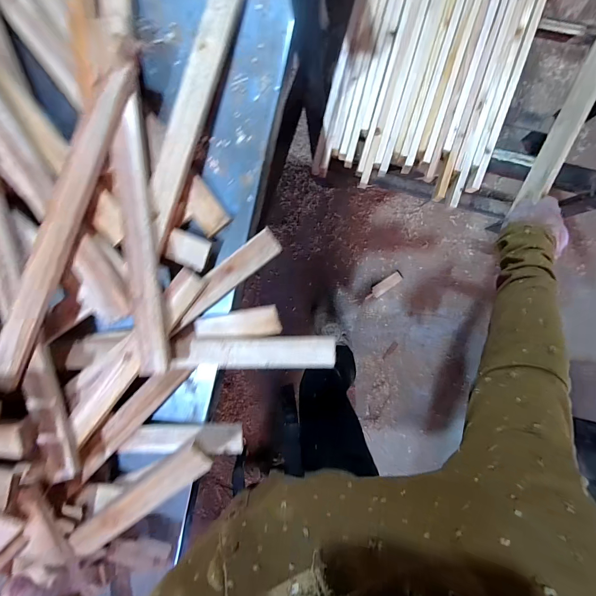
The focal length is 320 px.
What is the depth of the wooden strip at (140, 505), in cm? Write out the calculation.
Endpoints: (72, 547), (203, 452)
Physical size ≈ 22.9 cm
Apparent size = √((203 - 72)² + (547 - 452)²) = 162 px
Depth = focal length × physical size / apparent size = 320 × 22.9 / 162 = 45.2 cm
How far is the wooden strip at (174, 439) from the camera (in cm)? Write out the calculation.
Endpoints: (120, 448), (242, 448)
Physical size ≈ 19.8 cm
Apparent size = 242 - 120 = 122 px
Depth = focal length × physical size / apparent size = 320 × 19.8 / 122 = 51.9 cm
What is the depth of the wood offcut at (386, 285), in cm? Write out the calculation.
Endpoints: (365, 299), (401, 274)
Physical size ≈ 16.2 cm
Apparent size = √((401 - 365)² + (299 - 274)²) = 44 px
Depth = focal length × physical size / apparent size = 320 × 16.2 / 44 = 117.8 cm
